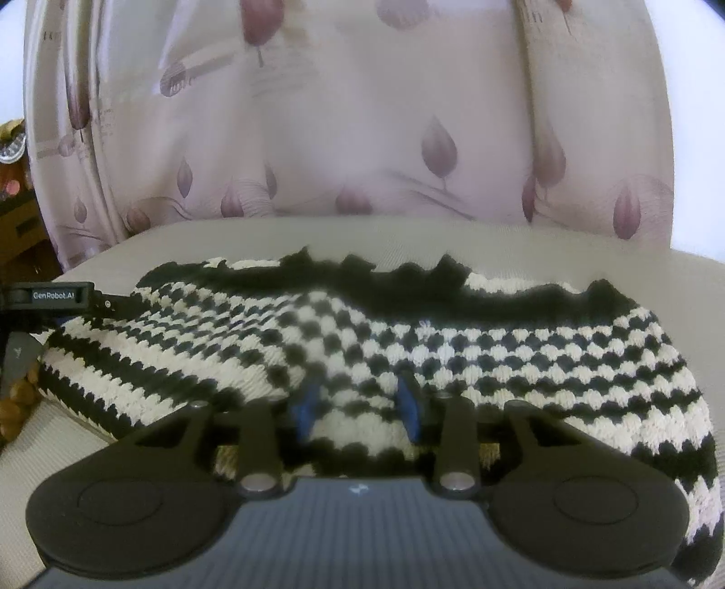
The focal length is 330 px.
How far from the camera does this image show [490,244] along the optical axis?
380 mm

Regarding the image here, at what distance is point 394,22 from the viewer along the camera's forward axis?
0.352 meters

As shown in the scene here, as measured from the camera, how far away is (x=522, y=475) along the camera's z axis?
2.11 inches

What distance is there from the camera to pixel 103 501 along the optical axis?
0.040m

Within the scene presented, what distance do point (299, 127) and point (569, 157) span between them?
39.0cm

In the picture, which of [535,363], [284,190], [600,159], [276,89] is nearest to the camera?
[535,363]

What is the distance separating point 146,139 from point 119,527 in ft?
2.490

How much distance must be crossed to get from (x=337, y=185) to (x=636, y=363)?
1.538ft

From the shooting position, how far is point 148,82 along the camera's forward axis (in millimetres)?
487

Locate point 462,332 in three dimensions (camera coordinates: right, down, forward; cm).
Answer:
(5.2, 1.6, 16.3)

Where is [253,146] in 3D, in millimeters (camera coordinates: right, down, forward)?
(-175, -256, 504)

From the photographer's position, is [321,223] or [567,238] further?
[321,223]

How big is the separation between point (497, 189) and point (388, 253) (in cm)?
20.4

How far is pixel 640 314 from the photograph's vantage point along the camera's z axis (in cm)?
15.4

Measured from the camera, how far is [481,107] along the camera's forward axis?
0.387m

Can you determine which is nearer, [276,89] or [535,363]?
[535,363]

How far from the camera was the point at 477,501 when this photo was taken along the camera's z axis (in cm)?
5.1

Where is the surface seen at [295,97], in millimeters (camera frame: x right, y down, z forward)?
(-93, -301, 431)

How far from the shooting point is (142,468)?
0.052 metres

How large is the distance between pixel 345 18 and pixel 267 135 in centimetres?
22.4

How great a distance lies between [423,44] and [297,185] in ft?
0.979

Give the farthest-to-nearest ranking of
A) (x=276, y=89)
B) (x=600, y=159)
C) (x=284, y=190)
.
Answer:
(x=284, y=190)
(x=276, y=89)
(x=600, y=159)

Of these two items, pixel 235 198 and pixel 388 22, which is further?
pixel 235 198
